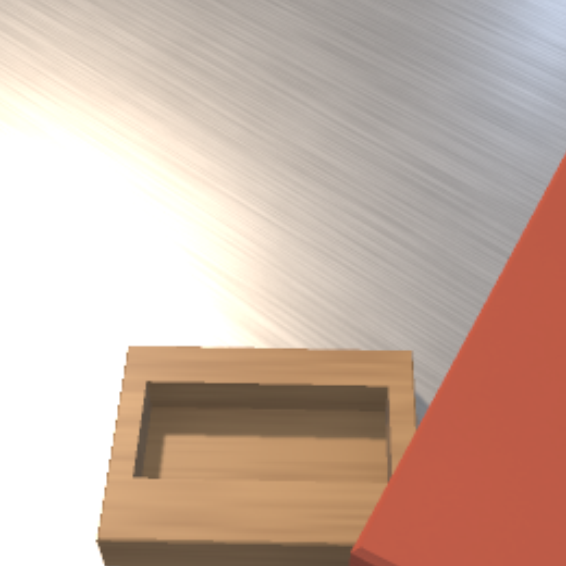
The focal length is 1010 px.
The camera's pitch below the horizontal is 52 degrees.
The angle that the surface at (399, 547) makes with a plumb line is 90 degrees.
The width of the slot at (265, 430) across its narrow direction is 2.7 centimetres.
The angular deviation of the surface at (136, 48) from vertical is 90 degrees.
